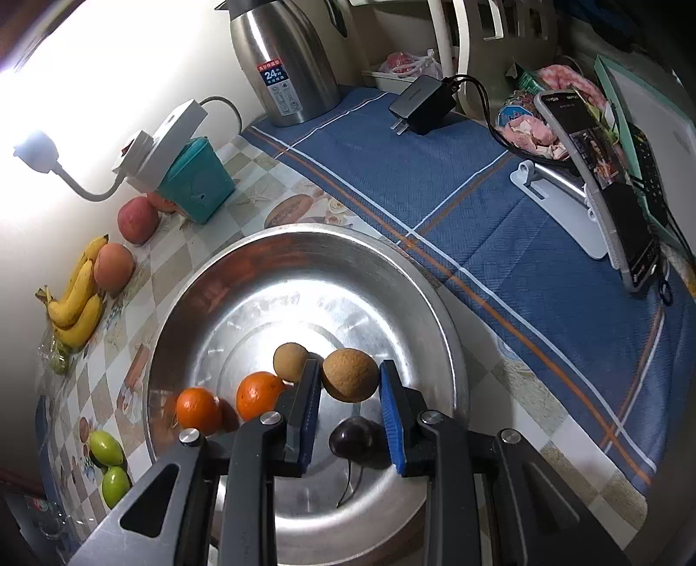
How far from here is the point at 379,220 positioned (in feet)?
0.70

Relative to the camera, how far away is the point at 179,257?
0.27 m

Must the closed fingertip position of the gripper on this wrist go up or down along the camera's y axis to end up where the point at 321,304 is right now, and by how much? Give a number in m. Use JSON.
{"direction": "up", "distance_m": 0.033}

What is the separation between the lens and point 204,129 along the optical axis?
13.70 inches

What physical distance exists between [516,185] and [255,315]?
0.26 m

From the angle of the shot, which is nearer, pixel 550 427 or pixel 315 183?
pixel 550 427

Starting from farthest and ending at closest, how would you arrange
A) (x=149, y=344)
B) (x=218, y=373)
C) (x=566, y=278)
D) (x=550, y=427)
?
(x=149, y=344) > (x=218, y=373) > (x=566, y=278) > (x=550, y=427)

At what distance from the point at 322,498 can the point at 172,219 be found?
401mm

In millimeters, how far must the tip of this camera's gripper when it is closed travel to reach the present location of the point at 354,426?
34

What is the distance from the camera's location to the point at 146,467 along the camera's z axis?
0.17m

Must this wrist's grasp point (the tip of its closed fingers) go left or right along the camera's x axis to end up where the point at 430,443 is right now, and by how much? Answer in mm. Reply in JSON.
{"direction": "right", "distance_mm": 25}

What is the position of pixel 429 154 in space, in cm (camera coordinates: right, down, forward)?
(8.4, -14.8, 23.5)

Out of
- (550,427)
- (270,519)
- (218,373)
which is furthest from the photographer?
(218,373)

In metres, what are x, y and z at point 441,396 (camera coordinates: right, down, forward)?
(0.049, 0.050, 0.125)

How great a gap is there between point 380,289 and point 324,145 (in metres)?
0.23

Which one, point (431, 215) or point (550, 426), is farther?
point (431, 215)

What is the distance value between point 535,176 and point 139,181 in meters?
0.39

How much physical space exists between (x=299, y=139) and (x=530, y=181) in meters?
0.29

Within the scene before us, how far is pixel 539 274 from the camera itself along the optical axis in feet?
0.51

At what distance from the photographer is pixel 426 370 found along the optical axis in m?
0.14

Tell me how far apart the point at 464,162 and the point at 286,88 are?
0.27 m

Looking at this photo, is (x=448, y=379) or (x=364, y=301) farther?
(x=364, y=301)

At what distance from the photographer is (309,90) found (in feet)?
1.00

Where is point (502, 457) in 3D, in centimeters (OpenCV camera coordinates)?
(4.6, 4.7, 5.9)

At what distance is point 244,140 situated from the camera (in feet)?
1.22

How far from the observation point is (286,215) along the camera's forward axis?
24.6 cm

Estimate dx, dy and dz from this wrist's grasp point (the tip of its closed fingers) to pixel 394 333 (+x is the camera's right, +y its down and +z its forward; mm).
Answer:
(29, -15, 35)
